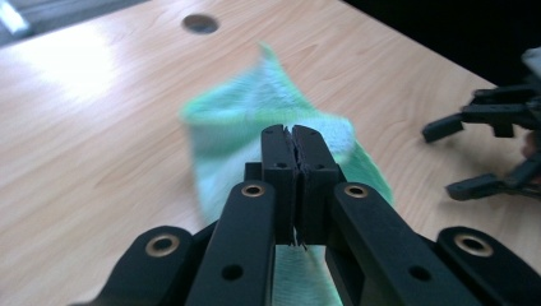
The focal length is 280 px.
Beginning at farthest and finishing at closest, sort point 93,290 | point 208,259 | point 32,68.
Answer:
point 32,68 → point 93,290 → point 208,259

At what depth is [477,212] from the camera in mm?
279

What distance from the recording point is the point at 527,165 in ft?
0.781

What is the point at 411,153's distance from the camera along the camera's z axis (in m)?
0.309

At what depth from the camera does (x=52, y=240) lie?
0.654 ft

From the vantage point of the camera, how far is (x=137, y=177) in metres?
0.237

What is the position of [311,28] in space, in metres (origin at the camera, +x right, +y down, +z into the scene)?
(0.062, -0.189, 0.418)

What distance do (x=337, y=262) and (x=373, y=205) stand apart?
0.067 feet

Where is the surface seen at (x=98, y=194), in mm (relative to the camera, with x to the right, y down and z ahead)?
(-140, 33, 224)

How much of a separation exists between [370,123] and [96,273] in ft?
0.981

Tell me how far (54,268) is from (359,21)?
0.500 metres

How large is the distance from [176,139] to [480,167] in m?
0.336

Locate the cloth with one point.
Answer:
(268, 106)

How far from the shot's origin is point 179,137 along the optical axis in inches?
10.55

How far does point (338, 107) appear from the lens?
330mm

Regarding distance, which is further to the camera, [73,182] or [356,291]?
[73,182]

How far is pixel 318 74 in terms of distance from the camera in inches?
14.15

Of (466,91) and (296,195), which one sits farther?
(466,91)
